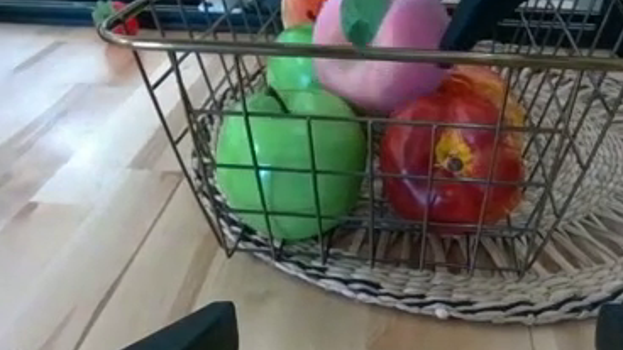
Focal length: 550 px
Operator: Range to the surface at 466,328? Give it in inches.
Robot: Around 9.8 in
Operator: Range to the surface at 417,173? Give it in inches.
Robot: Around 10.0 in
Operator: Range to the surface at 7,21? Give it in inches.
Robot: Around 25.6 in
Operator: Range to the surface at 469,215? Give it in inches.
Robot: Around 10.1 in
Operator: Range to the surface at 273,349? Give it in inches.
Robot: Around 9.7 in
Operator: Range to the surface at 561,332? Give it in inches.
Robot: Around 9.5 in
